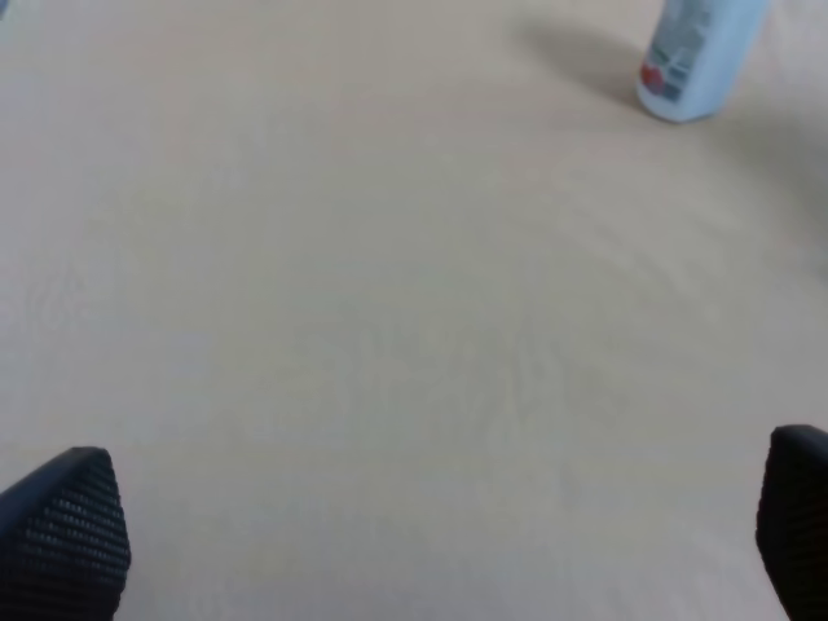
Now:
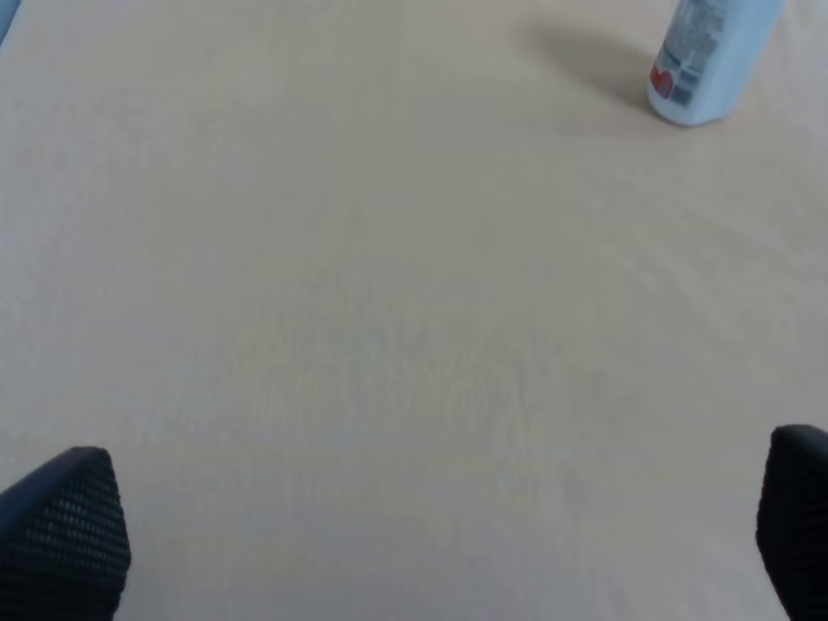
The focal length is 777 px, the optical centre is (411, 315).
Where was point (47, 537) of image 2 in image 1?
on the gripper
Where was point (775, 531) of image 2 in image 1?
on the gripper
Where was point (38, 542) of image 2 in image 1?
on the gripper
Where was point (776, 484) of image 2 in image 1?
on the gripper
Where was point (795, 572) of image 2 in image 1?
on the gripper
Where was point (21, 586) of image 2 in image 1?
on the gripper
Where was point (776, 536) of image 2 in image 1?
on the gripper
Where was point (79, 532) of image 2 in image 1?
on the gripper
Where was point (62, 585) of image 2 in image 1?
on the gripper
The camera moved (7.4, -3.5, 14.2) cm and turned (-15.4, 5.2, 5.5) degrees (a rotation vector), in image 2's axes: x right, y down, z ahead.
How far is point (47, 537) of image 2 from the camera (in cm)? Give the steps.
Match in image 1: it moves with the camera, so can't triangulate
Depth ≈ 9.1 cm
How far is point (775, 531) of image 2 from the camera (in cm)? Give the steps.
Match in image 1: it moves with the camera, so can't triangulate
Depth ≈ 12.0 cm
